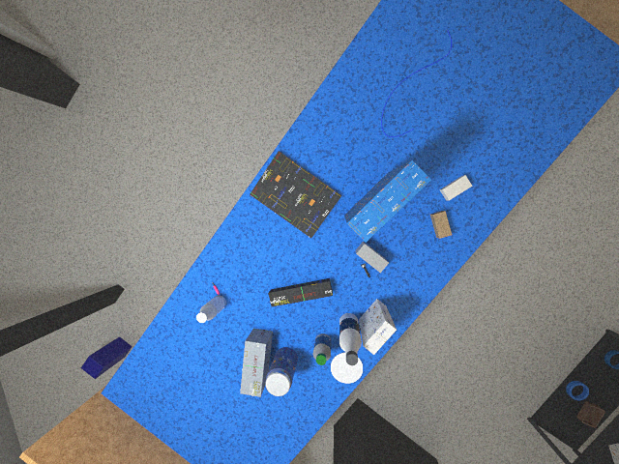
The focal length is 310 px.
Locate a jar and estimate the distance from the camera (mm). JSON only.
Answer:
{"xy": [281, 371], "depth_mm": 862}

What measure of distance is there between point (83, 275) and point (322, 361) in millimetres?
1719

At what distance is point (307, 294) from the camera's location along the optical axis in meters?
0.935

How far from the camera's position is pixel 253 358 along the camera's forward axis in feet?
3.011

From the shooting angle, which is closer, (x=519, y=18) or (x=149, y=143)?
(x=519, y=18)

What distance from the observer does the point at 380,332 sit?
2.578 ft

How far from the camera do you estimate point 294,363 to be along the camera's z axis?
938mm

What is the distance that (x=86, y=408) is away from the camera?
1.017 meters

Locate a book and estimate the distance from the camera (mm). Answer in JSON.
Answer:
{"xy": [295, 194], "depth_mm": 931}

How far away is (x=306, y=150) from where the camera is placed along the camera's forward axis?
92.9cm

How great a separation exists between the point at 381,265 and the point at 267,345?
0.422m

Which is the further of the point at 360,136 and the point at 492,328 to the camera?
the point at 492,328

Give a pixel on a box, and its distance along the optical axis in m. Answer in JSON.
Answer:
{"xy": [255, 362], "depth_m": 0.919}

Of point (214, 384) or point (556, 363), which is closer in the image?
point (214, 384)

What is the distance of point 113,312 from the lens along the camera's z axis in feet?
6.114

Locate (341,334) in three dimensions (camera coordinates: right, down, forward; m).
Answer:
(0.089, 0.283, 0.840)

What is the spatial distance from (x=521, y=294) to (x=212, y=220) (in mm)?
1731

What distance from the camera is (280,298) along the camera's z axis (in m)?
0.944

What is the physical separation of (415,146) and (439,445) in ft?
5.788

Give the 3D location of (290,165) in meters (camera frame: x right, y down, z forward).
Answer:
(-0.057, -0.200, 0.923)

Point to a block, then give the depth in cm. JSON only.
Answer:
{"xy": [456, 188], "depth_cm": 87.5}
